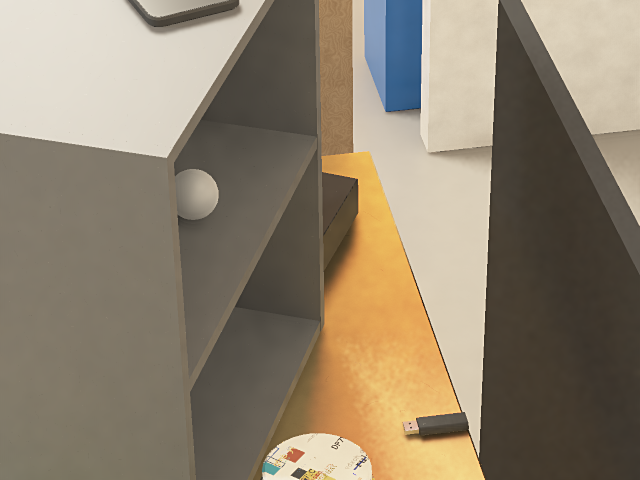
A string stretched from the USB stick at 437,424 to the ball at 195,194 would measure 1.0ft.
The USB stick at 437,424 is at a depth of 5.5ft.
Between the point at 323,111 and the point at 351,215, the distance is 0.9ft.
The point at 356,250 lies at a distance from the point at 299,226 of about 0.6ft.
